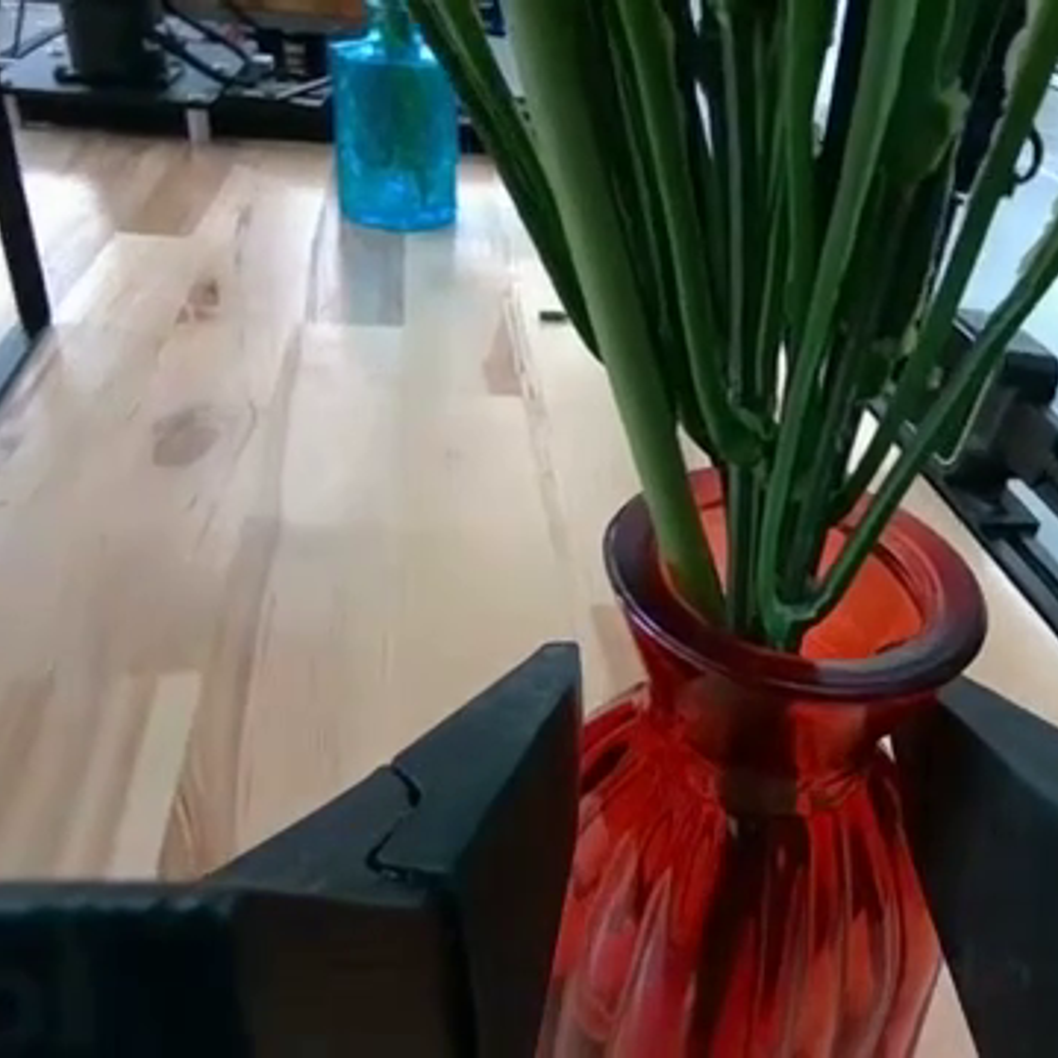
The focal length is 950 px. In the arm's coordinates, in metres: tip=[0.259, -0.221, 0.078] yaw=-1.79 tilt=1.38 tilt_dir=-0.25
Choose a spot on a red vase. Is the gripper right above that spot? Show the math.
Red vase: at (750, 938)
Spot straight below the gripper: (749, 702)
Offset right in the image ≈ 0.001 m
Offset up in the image ≈ -0.022 m
Image right, in the arm's axes = (cos(yaw), sin(yaw)) = (cos(-1.79), sin(-1.79)) = (-0.217, -0.976)
Image up, in the arm's axes = (-sin(yaw), cos(yaw)) = (0.976, -0.217)
Move = offset right · image right + offset up · image up = 0.001 · (-0.217, -0.976) + (-0.022) · (0.976, -0.217) = (-0.022, 0.004) m
New position = tip + move = (0.259, -0.221) + (-0.022, 0.004) = (0.237, -0.217) m
Distance to move = √((-0.022)² + 0.004²) = 0.022 m
Lined up (within 0.02 m)? 0.022 ≥ 0.02, so no
